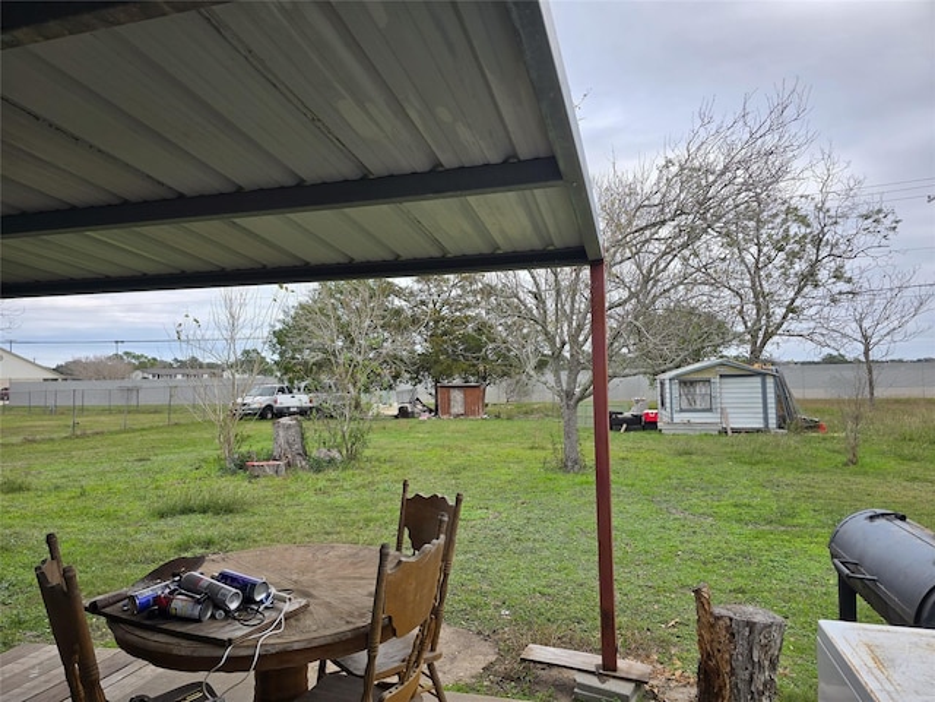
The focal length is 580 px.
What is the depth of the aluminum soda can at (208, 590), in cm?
159.6
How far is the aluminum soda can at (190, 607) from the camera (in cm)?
155.7
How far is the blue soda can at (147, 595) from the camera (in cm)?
161.4
